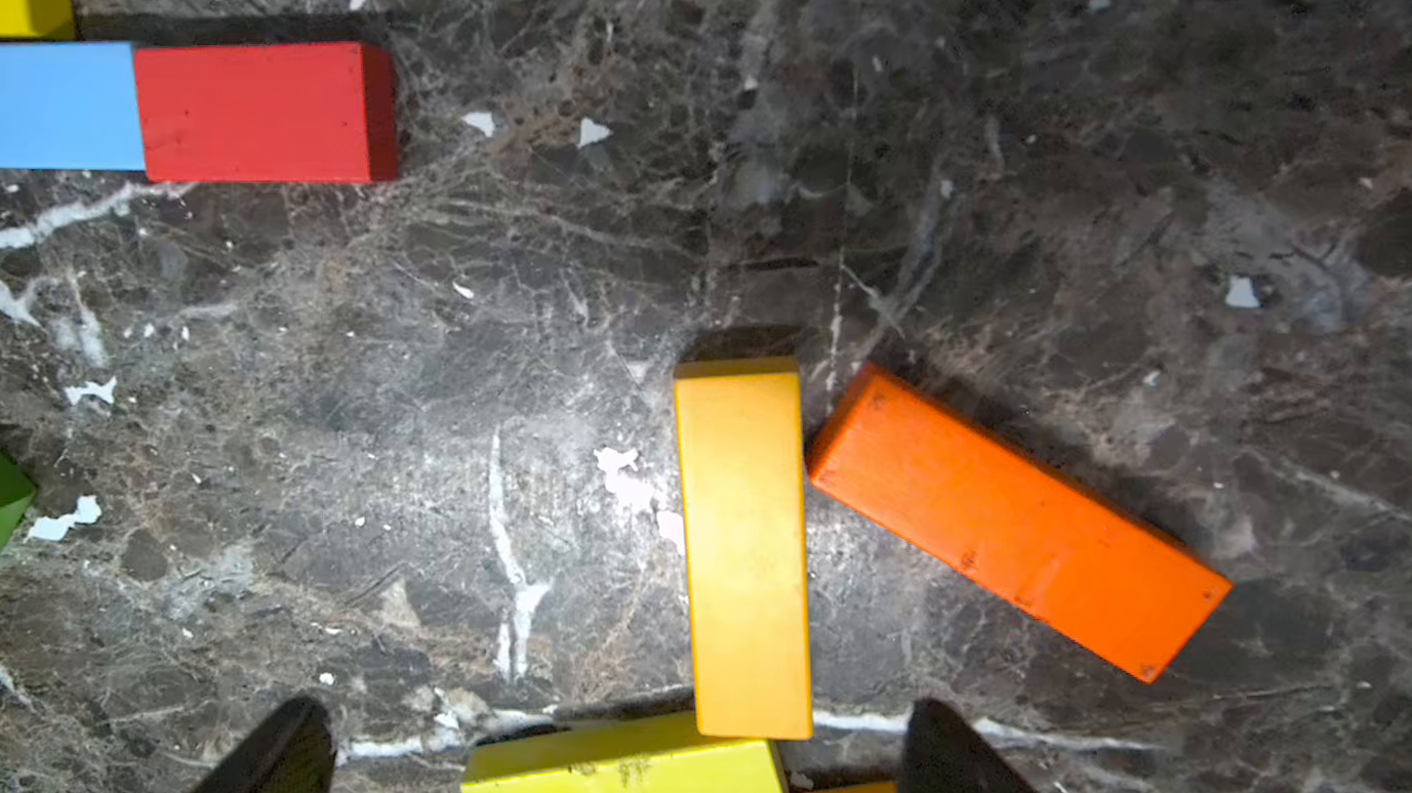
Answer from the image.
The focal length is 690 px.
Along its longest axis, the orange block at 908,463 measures 9.0cm.
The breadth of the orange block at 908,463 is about 2.8cm.
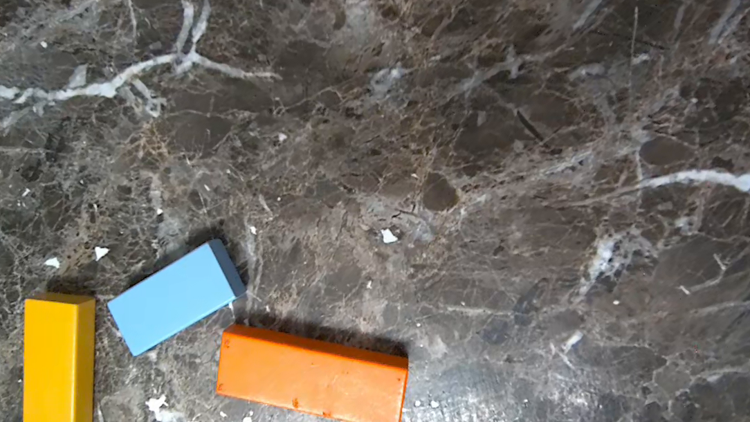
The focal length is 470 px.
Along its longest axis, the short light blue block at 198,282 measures 6.4cm.
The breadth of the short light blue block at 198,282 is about 2.8cm.
